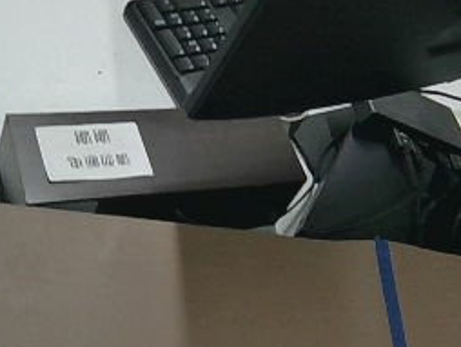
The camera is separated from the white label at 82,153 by 0.607 m.
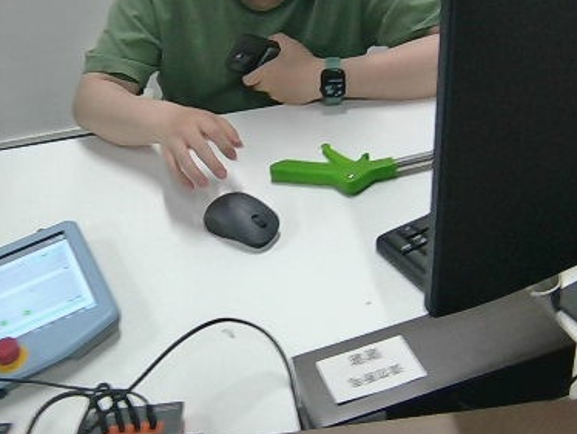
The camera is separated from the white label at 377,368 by 0.605 m.
